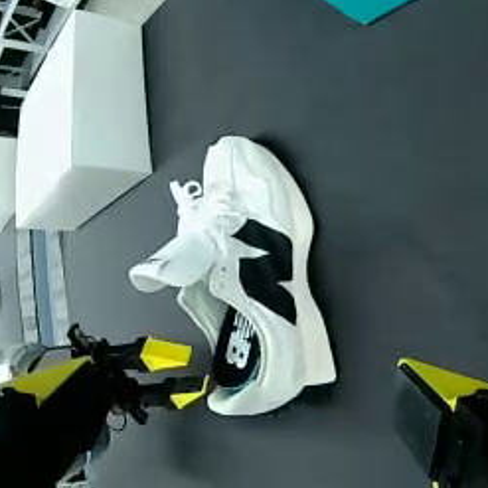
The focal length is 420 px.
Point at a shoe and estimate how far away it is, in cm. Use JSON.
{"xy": [238, 257], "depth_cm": 37.6}
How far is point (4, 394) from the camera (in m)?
0.071
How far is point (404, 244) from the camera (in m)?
0.342
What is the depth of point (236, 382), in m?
0.361
